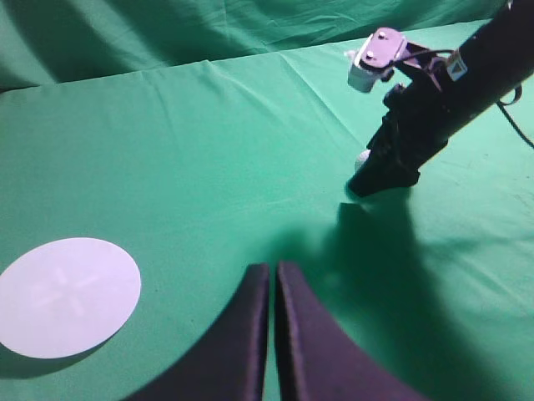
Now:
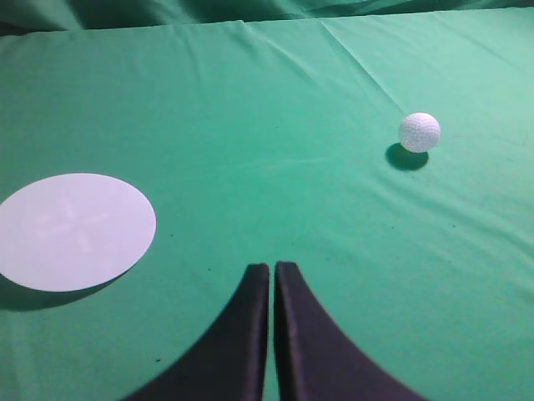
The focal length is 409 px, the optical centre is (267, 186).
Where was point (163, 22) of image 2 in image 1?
[133, 68]
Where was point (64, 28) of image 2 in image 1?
[38, 84]
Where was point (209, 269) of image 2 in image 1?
[192, 320]
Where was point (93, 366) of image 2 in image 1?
out of view
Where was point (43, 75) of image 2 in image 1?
[22, 137]
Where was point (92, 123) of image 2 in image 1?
[73, 183]
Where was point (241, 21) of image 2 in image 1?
[207, 61]
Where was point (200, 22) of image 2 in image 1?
[168, 65]
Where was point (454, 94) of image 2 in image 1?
hidden
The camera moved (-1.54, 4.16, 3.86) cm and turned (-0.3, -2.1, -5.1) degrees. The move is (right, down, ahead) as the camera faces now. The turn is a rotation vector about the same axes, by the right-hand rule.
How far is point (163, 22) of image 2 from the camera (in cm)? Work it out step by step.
In image 1: (133, 68)
Lens distortion: small
Without the rotation = (133, 68) rotated by (0.3, 2.1, 5.1) degrees = (160, 56)
Shift in y = 56 - 22 = 34 px
Pixels from centre = 56 - 186 = -130 px
Depth = (focal length * move down - pixels from centre * move ahead) / shift = (409 * 4.16 - (-130) * 3.86) / 34 = (1701.44 - (-501.8)) / 34 = 2203.24 / 34 = 64.8 cm
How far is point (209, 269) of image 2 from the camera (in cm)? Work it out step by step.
In image 1: (192, 320)
Lens distortion: small
Without the rotation = (192, 320) rotated by (0.3, 2.1, 5.1) degrees = (196, 310)
Shift in y = 310 - 269 = 41 px
Pixels from centre = 310 - 186 = 124 px
Depth = (focal length * move down - pixels from centre * move ahead) / shift = (409 * 4.16 - 124 * 3.86) / 41 = (1701.44 - 478.64) / 41 = 1222.8 / 41 = 29.8 cm
